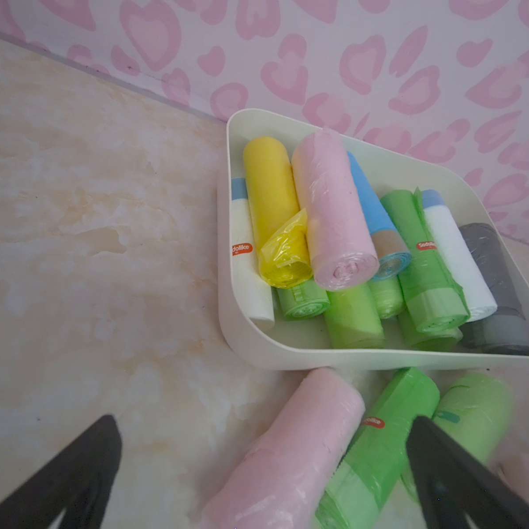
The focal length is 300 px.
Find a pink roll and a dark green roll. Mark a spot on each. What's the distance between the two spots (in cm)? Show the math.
Pink roll: pixel (344, 259), depth ≈ 20.9 cm
Dark green roll: pixel (432, 292), depth ≈ 27.6 cm
Difference in the image plane ≈ 10.5 cm
Depth difference = 27.6 − 20.9 = 6.7 cm
Distance = √(difference in the image plane² + depth difference²) = √(10.5² + 6.7²) = 12.5 cm
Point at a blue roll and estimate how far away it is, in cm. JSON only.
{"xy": [394, 254], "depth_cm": 27.3}
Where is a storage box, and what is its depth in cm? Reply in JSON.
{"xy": [270, 353], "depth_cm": 21.6}
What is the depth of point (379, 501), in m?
0.209
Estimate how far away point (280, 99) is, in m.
0.421
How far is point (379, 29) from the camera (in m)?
0.351
